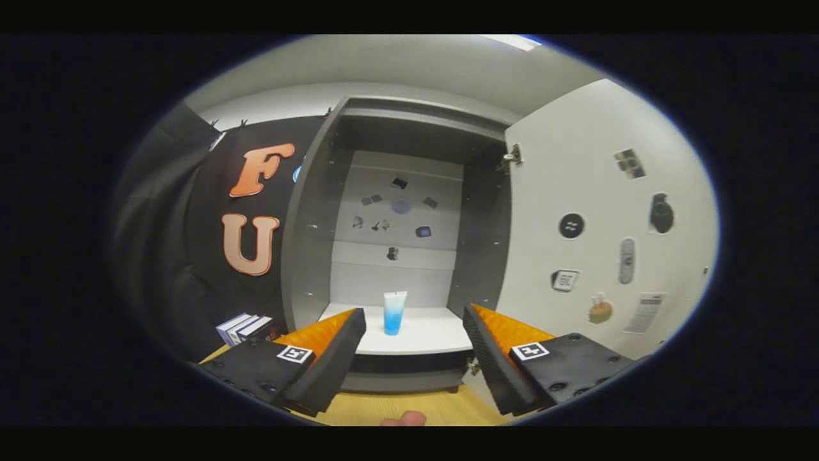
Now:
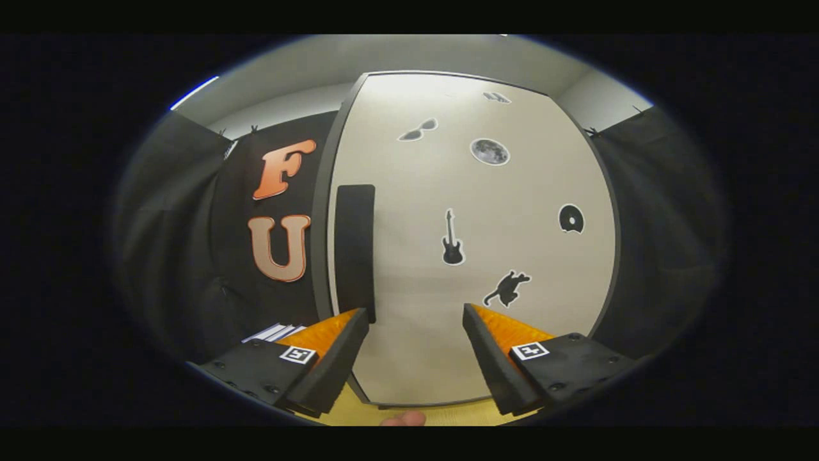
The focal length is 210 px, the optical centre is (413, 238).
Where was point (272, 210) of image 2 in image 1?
[245, 209]
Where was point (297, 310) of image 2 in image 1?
[261, 302]
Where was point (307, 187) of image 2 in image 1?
[280, 191]
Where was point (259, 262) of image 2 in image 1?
[229, 255]
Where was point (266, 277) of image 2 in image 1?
[234, 270]
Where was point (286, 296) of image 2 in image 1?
[251, 288]
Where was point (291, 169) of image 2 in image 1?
[268, 172]
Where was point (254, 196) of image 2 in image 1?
[231, 193]
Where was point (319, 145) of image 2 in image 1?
[299, 150]
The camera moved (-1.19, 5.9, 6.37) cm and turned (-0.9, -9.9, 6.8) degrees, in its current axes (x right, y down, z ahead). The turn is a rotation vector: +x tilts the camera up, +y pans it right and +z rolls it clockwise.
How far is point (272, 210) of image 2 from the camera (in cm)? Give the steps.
In image 1: (245, 209)
Lens distortion: too large to triangulate
Depth ≈ 75.9 cm
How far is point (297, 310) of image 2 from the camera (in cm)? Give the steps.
In image 1: (261, 302)
Lens distortion: too large to triangulate
Depth ≈ 76.0 cm
